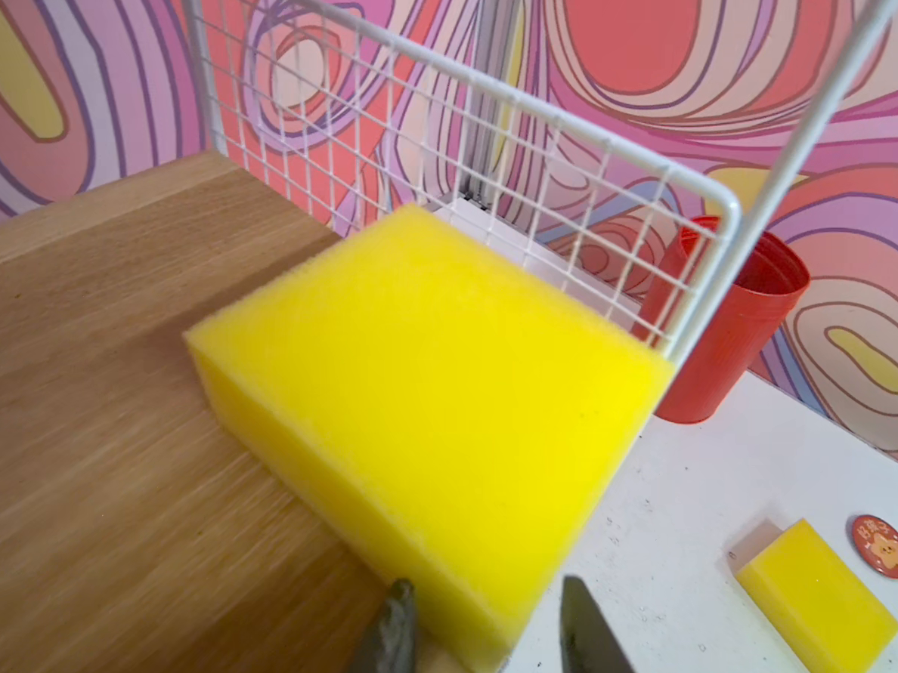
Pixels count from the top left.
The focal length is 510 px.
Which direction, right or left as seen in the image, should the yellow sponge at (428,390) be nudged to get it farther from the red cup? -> left
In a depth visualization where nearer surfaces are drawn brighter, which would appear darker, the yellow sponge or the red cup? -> the red cup
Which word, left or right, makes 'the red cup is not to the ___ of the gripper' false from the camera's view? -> right
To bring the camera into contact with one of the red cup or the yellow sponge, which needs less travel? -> the yellow sponge
